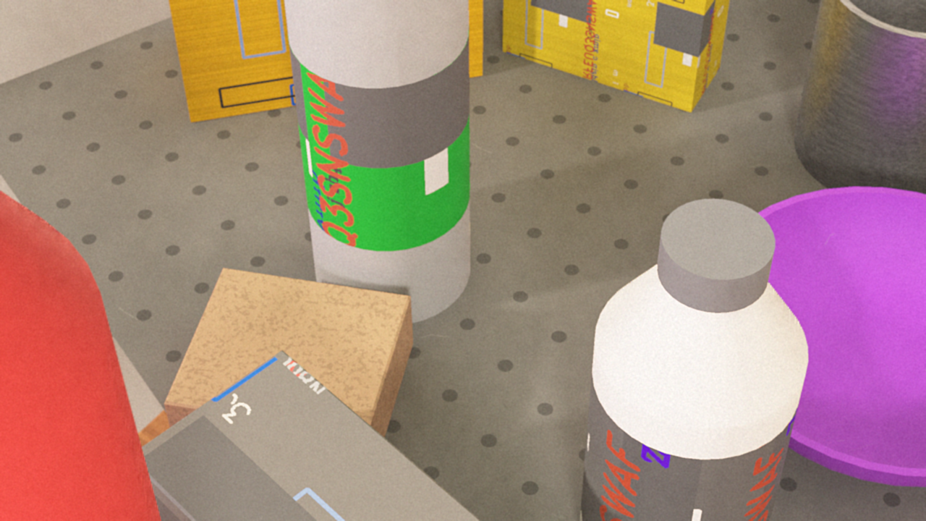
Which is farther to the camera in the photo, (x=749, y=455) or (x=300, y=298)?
(x=300, y=298)

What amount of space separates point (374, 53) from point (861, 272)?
21.4cm

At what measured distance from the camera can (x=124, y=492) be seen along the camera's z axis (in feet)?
0.903

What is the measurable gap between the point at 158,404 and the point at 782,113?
616mm

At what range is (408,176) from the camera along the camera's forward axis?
1.699ft

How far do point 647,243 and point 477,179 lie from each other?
3.00 inches

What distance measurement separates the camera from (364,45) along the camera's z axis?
1.561 ft

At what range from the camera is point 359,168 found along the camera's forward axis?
1.688ft

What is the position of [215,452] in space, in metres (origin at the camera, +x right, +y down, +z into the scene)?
(-0.073, 0.056, 0.450)

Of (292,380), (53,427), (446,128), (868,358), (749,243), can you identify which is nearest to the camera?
(53,427)

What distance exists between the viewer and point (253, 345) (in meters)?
0.529

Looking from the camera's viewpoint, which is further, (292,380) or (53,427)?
(292,380)

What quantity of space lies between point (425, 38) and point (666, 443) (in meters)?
0.149

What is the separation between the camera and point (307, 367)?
1.713ft

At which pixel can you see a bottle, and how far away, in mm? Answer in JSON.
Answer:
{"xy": [694, 378], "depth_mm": 412}

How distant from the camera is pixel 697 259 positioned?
0.399m

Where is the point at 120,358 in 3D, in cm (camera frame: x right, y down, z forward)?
(-23.7, 6.8, 105.8)

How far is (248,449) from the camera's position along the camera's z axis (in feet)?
1.477
